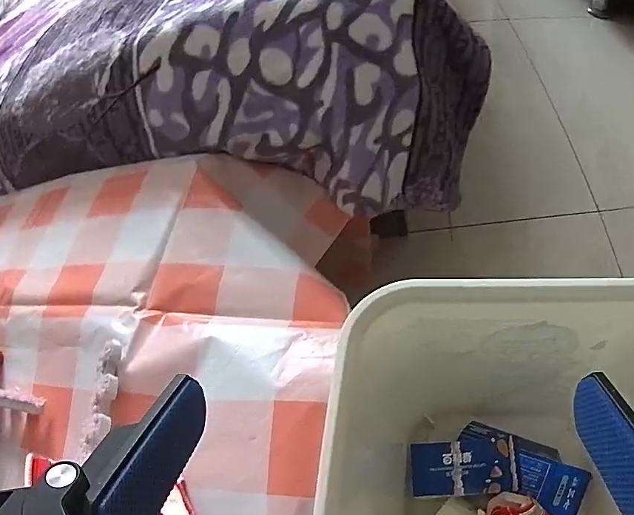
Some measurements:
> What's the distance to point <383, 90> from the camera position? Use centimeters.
37.5
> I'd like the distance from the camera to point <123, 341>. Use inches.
11.9
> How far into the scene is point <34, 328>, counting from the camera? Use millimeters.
341
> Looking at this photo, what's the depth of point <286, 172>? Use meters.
0.477
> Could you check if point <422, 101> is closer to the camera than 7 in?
No.
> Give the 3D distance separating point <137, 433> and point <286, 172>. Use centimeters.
40.9
